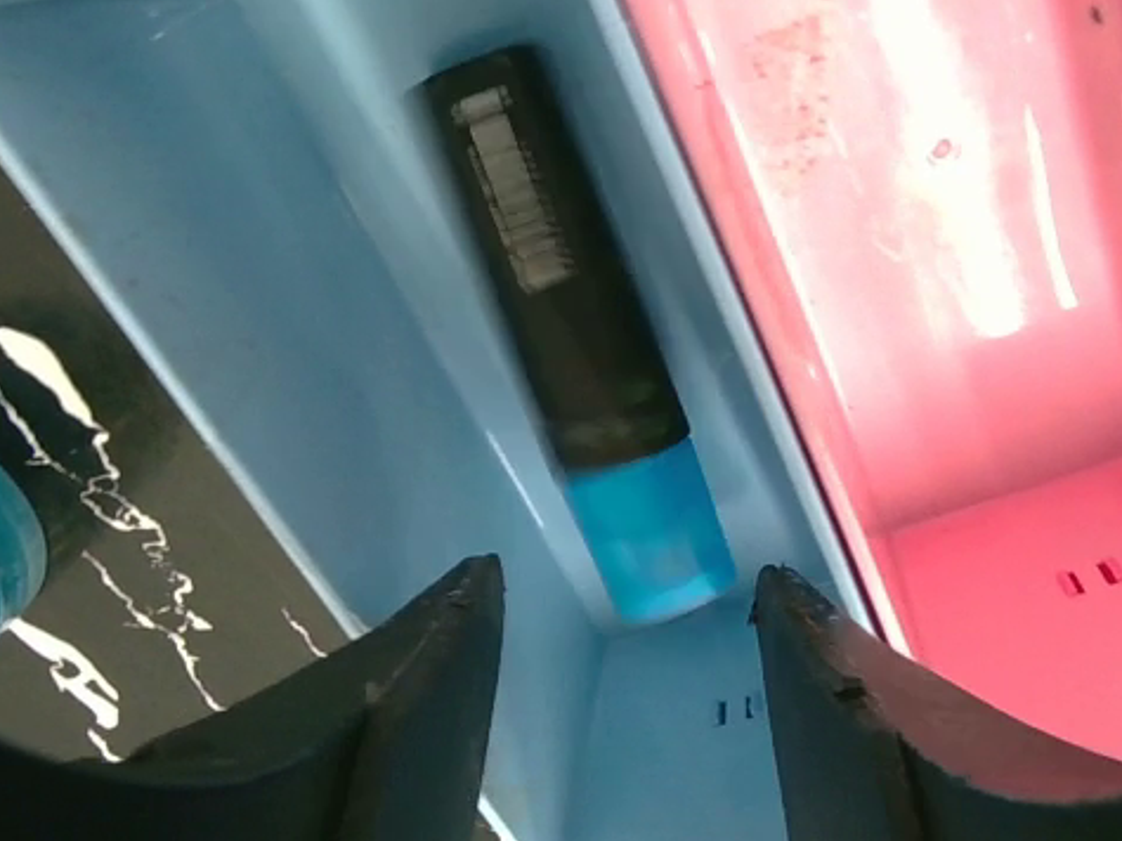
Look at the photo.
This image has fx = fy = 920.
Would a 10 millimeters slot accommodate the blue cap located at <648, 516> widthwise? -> No
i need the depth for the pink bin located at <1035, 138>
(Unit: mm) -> Roughly 165 millimeters
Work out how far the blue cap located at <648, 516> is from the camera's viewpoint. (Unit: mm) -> Roughly 174 millimeters
